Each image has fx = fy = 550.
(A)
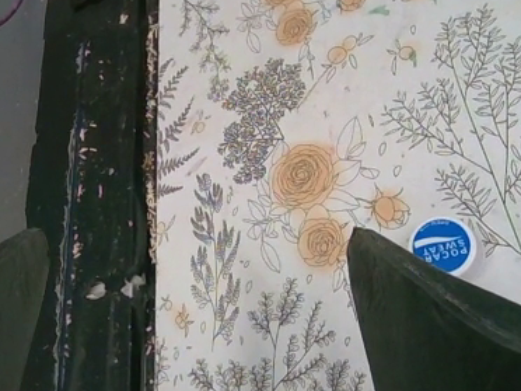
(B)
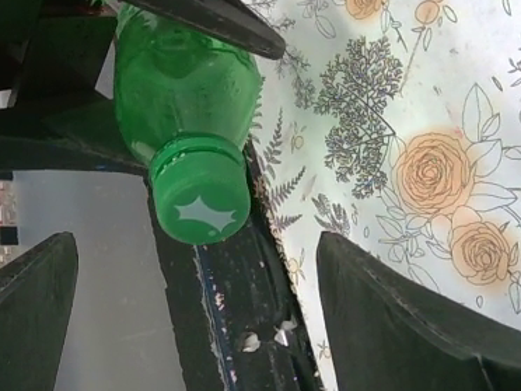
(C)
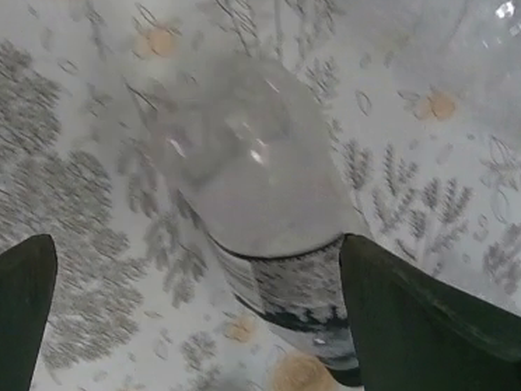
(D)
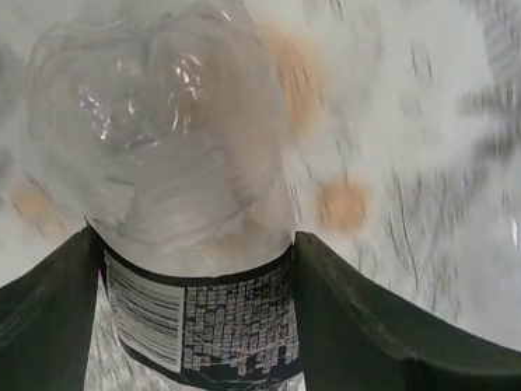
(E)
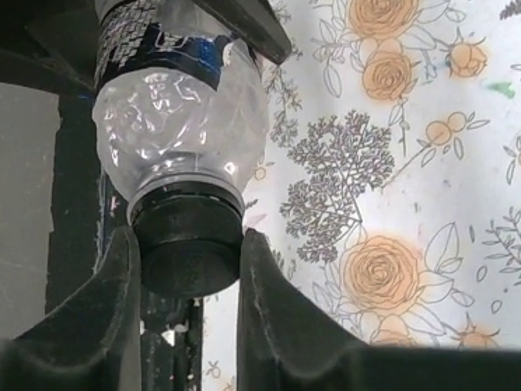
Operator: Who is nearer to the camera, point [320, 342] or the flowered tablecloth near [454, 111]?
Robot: point [320, 342]
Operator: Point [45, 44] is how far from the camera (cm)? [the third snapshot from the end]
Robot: 19.8
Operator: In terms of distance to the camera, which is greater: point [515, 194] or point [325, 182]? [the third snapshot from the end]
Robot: point [515, 194]
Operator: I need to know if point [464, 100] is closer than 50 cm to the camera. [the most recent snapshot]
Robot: Yep
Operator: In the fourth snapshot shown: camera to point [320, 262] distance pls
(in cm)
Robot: 11.9
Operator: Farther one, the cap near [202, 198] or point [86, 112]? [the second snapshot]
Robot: point [86, 112]
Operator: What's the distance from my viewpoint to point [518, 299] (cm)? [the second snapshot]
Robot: 23.2
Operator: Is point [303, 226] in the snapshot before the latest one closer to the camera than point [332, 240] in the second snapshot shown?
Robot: Nope
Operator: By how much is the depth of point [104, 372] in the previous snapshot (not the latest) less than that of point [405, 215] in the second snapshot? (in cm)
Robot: 6.3
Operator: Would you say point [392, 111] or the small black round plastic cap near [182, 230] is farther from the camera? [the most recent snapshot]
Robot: point [392, 111]
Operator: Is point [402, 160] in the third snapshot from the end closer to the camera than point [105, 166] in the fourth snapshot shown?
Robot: Nope
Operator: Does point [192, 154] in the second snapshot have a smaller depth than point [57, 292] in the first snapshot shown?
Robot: Yep
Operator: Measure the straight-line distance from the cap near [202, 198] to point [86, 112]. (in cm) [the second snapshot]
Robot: 10.0
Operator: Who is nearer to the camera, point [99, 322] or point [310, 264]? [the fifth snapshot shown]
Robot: point [99, 322]
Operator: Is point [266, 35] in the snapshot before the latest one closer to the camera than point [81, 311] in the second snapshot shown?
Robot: Yep
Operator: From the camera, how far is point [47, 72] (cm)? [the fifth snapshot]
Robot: 18.4
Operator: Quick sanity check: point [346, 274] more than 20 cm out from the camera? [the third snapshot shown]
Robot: Nope
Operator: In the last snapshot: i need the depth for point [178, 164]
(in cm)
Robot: 14.8
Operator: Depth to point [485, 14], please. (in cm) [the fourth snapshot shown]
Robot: 17.7
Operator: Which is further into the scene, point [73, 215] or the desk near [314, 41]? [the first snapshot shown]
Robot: point [73, 215]
